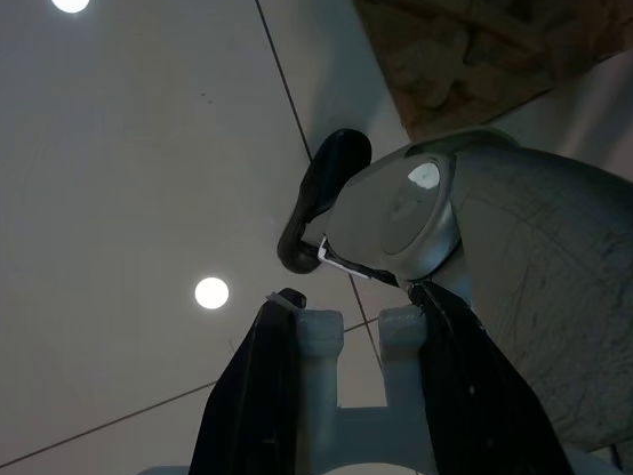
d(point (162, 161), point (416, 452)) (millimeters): 550
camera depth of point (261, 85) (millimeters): 572
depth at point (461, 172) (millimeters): 229
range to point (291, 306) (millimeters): 96
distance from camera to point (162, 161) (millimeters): 576
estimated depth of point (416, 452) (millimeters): 86
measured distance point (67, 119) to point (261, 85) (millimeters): 234
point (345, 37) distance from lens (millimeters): 573
